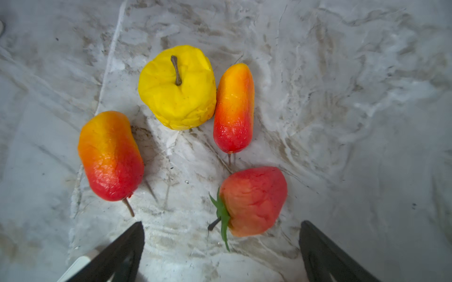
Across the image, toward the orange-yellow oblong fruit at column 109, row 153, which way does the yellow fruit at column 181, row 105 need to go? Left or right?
left
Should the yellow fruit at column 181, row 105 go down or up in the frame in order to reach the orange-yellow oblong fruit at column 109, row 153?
down
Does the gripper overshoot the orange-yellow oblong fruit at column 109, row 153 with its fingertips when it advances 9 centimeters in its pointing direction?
yes
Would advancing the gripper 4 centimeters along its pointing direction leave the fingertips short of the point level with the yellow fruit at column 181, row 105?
yes
